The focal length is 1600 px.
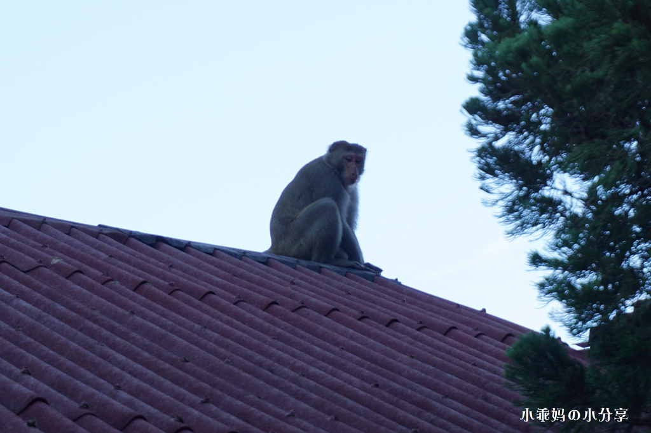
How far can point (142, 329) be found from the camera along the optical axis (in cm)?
934

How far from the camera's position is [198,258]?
13203 millimetres

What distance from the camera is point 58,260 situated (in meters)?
10.8

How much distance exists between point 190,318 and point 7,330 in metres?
1.99

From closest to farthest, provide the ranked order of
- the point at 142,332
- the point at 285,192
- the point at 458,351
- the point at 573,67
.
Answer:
the point at 573,67
the point at 142,332
the point at 458,351
the point at 285,192

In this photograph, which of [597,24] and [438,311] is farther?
[438,311]

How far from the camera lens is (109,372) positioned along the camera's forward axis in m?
7.94

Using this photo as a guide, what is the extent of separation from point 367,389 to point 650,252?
2645 mm

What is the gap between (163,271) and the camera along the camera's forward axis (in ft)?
38.7

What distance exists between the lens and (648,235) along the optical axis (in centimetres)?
712

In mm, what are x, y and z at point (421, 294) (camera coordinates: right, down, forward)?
(862, 694, 14367)

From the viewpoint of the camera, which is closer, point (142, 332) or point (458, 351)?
point (142, 332)

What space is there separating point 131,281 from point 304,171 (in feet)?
21.9

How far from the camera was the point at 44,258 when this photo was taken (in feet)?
35.6

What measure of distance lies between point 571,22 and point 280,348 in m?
3.39

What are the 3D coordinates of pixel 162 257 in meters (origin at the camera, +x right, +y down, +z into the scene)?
(-1.29, 0.33, 12.70)

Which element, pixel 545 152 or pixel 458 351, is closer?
pixel 545 152

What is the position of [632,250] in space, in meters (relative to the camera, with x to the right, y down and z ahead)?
(1.36, 0.15, 7.10)

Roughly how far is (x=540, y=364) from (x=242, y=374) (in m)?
2.22

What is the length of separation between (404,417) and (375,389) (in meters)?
0.63

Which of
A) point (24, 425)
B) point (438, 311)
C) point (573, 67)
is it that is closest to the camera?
point (24, 425)

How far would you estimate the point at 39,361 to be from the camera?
773 centimetres

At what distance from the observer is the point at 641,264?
7.13 m
